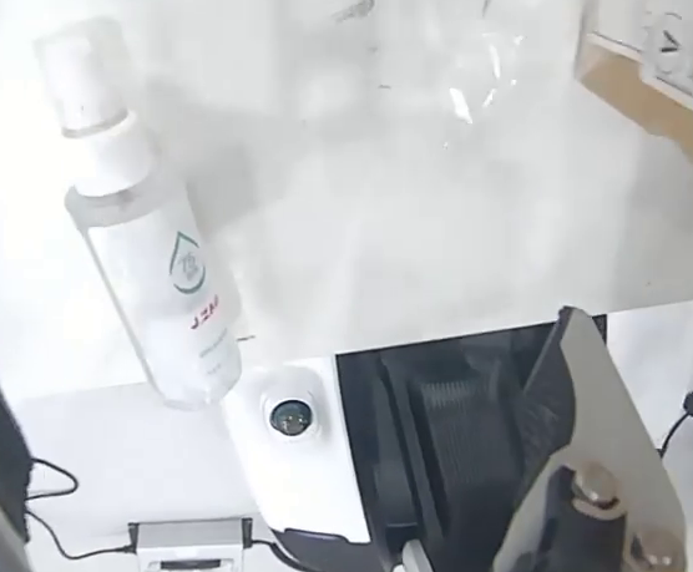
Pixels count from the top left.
farther-by the surface at x=370, y=535 vs the spray bottle located at x=145, y=243 (cm): 64.4
foreground pick, the surface at x=568, y=457 vs the surface at x=26, y=1: surface at x=568, y=457
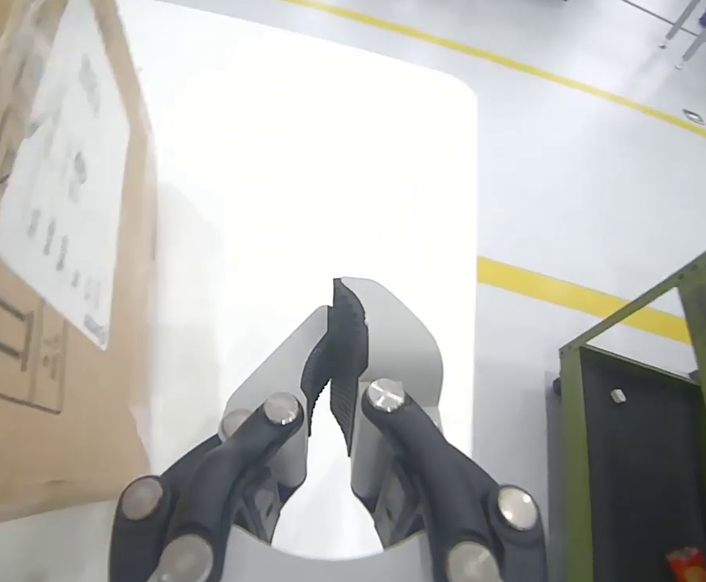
farther-by the surface at x=544, y=1 vs the surface at x=424, y=239 (cm): 239.2
foreground pick, the surface at x=661, y=86 vs the surface at x=225, y=343: surface at x=225, y=343
